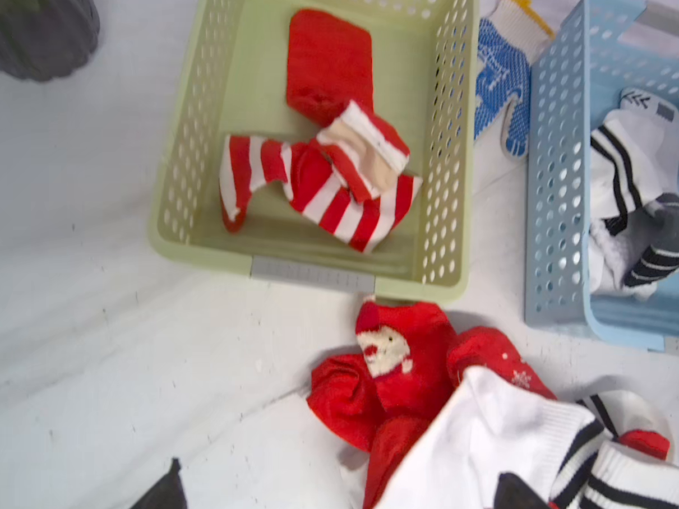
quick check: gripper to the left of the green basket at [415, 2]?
Yes
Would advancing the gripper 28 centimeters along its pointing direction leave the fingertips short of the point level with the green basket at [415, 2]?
Yes
